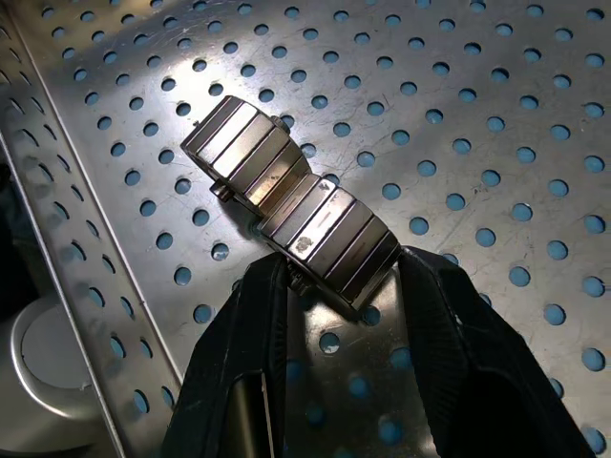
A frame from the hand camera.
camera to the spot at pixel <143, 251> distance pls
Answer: 4.7in
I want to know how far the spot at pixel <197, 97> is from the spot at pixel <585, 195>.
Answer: 5.2in
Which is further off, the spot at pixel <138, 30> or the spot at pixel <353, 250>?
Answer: the spot at pixel <138, 30>
